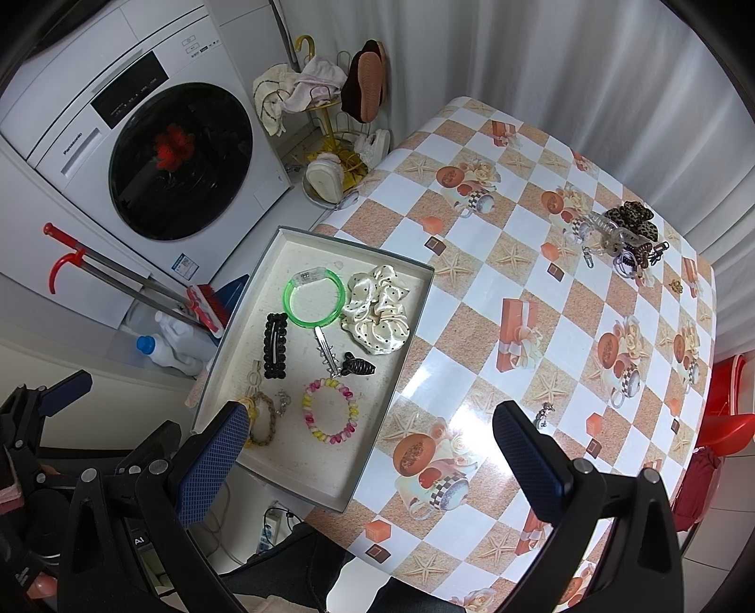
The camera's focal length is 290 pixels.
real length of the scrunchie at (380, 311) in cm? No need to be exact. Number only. 10
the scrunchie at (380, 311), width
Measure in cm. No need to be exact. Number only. 7
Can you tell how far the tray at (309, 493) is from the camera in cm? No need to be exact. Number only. 28
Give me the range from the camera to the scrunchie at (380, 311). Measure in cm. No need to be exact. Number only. 32
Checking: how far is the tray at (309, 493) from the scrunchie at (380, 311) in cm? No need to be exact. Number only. 22
